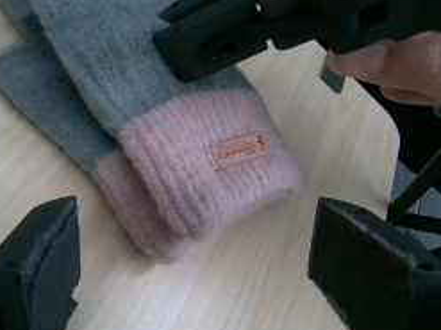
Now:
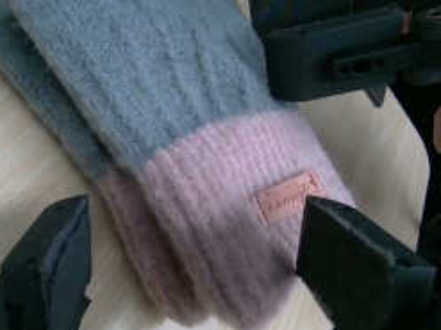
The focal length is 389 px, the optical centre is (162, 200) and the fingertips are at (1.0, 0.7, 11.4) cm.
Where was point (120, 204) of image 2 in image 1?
[109, 184]
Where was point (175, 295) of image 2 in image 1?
[153, 240]
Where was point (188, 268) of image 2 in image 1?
[159, 203]
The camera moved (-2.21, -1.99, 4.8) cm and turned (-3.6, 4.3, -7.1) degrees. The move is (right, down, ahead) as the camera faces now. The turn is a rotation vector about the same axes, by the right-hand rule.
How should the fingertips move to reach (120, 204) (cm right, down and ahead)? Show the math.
Same point in image 1: (109, 184)
Lens distortion: small
Without the rotation = (109, 184) rotated by (3.6, -4.3, 7.1) degrees = (83, 151)
Disparity in y = 151 − 204 = -53 px
Pixels from centre = 151 − 200 = -49 px
Depth = (focal length × move down − pixels from centre × move ahead) ÷ disparity = (389 × (-1.99) − (-49) × 4.8) ÷ (-53) = (-774.11 − (-235.2)) ÷ (-53) = -538.91 ÷ (-53) = 10.2 cm
Right of the camera = (x − centre x) × depth ÷ focal length = (120 − 162) × 10.2 ÷ 389 = -1.1 cm
Down from the camera = (y − centre y) × depth ÷ focal length = (204 − 200) × 10.2 ÷ 389 = 0.1 cm
From the fingertips = (right, down, depth) − fingertips = (-1.1, 0.1, 10.2) − (1.0, 0.7, 11.4) = (-2.1, -0.6, -1.2) cm
Between the fingers? maybe
